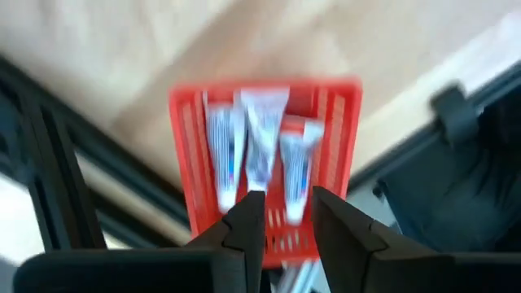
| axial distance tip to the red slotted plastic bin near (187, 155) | 7.4 centimetres |
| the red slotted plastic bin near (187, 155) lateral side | Left |
